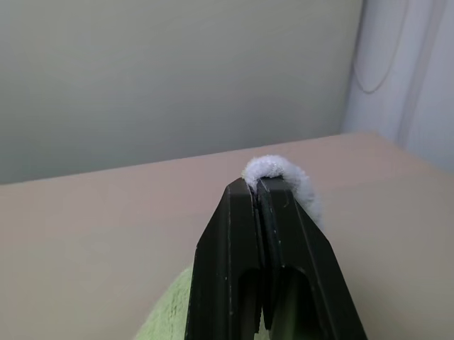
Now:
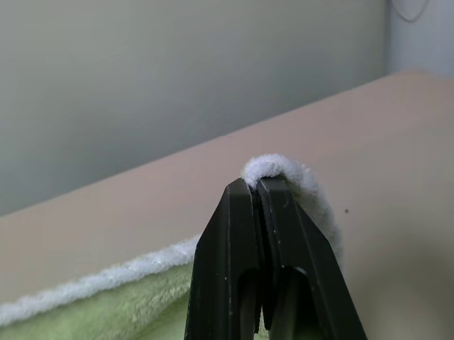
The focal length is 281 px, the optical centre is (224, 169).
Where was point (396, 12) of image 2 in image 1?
[357, 82]
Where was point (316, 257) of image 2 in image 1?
on the gripper
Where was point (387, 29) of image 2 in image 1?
[348, 94]
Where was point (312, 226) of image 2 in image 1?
on the gripper
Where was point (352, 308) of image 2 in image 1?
on the gripper
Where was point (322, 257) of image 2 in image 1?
on the gripper
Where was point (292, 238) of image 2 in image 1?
on the gripper
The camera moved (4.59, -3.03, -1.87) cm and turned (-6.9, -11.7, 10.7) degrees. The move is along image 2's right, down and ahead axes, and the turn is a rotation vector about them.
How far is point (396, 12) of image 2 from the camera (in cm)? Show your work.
Match in image 1: (357, 82)
Lens distortion: small
Without the rotation = (357, 82) rotated by (6.9, 11.7, -10.7) degrees = (419, -5)
Shift in x = 419 - 396 = 23 px
Pixels from centre = 419 - 224 = 195 px
Depth = (focal length * move right - pixels from centre * move ahead) / shift = (281 * 4.59 - 195 * (-1.87)) / 23 = (1289.79 - (-364.65)) / 23 = 1654.44 / 23 = 71.9 cm
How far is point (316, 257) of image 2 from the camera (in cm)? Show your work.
Match in image 1: it moves with the camera, so can't triangulate
Estimated depth ≈ 6.2 cm
